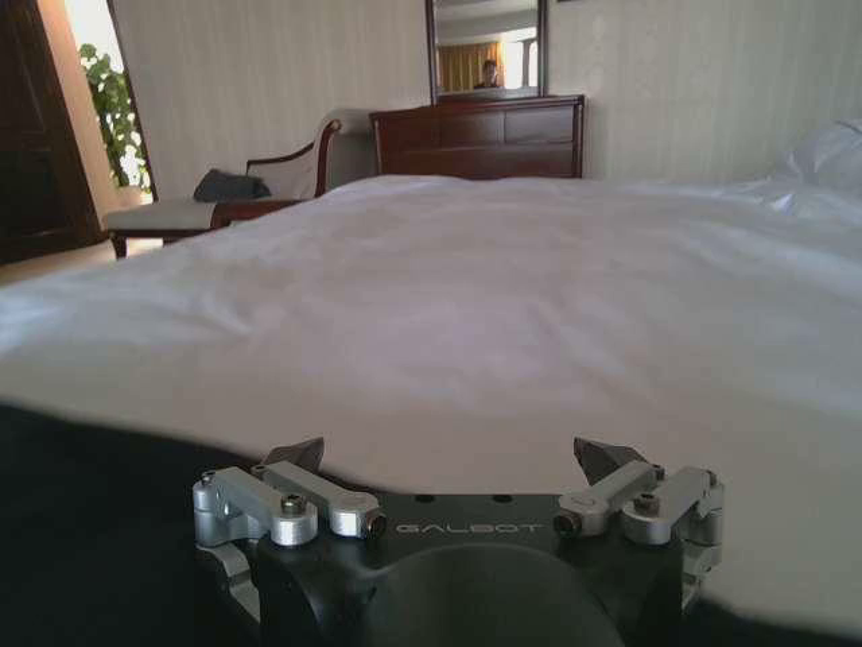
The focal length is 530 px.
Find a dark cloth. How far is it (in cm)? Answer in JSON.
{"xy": [220, 188], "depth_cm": 349.8}
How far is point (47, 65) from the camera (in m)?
4.00
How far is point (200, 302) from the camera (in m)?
0.49
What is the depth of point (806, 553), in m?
0.20
